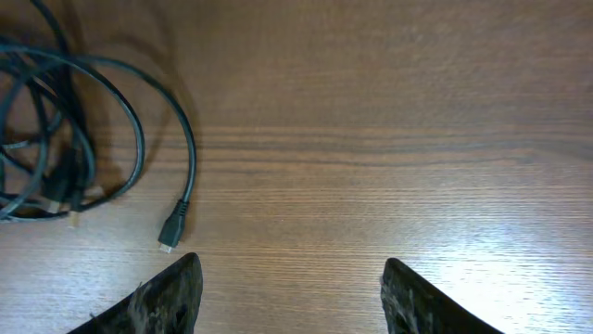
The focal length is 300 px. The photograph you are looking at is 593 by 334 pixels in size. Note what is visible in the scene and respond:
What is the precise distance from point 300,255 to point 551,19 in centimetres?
24.1

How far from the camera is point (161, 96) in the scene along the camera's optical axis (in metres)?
0.239

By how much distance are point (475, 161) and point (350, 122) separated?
0.094m

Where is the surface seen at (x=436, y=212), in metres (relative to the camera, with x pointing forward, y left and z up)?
(0.224, -0.107, -0.035)

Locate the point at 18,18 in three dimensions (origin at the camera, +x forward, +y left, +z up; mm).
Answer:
(245, 225, 121)

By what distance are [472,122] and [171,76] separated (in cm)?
22.7

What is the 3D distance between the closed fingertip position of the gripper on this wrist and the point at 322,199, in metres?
0.141

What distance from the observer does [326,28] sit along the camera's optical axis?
21.6 centimetres

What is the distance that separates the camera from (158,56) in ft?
0.769

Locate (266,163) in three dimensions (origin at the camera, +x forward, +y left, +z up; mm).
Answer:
(235, 21, 2)

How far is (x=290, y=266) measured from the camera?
24.5 cm

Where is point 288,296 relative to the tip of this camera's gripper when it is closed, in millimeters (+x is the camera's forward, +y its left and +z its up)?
(154, 4, -73)

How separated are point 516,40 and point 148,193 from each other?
298 mm

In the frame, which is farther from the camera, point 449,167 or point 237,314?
point 237,314

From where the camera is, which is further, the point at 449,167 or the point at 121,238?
the point at 121,238

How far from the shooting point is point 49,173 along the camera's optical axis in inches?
10.05

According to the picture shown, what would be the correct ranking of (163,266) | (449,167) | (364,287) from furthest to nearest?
(163,266)
(364,287)
(449,167)

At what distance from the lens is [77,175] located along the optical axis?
0.251 metres

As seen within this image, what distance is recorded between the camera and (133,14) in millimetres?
233

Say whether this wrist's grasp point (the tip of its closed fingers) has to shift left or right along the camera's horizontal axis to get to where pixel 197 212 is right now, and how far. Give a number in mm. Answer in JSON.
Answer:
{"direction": "left", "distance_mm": 79}

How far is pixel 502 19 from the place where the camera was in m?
0.202

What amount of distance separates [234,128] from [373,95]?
4.24 inches

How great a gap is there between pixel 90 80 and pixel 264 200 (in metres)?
0.174

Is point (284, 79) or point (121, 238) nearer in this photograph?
point (284, 79)

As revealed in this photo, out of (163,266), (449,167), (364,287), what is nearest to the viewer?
(449,167)

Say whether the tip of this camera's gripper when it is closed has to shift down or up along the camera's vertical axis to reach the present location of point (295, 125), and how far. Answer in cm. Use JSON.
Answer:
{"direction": "up", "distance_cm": 6.5}

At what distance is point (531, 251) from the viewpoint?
21.9cm
